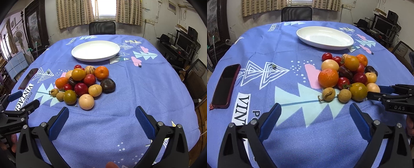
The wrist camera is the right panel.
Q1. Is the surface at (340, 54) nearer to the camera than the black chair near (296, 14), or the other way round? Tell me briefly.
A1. It's the surface at (340, 54).

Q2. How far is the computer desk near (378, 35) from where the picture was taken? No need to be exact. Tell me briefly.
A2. The computer desk near (378, 35) sits about 95 cm away.

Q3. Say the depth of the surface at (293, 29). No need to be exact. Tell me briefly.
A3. 46 cm or so.

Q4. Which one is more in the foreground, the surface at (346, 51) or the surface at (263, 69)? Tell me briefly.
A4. Should be the surface at (263, 69).

